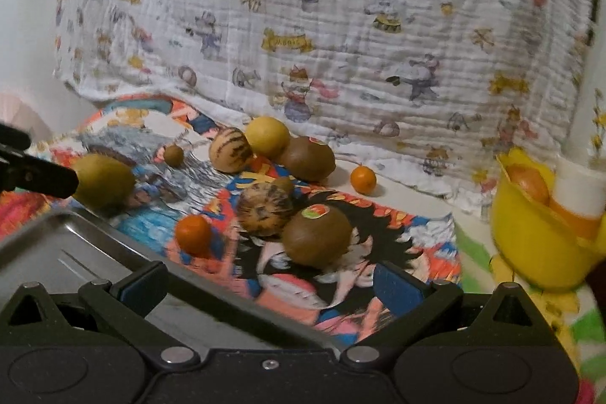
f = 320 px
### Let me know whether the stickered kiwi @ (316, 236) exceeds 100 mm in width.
No.

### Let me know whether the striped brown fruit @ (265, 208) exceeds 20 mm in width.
Yes.

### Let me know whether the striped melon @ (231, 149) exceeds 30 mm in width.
Yes.

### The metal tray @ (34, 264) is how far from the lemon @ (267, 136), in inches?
About 12.1 in.

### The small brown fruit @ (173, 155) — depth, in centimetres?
About 37.2 cm.

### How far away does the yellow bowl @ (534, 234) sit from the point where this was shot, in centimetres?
About 24.7 cm.

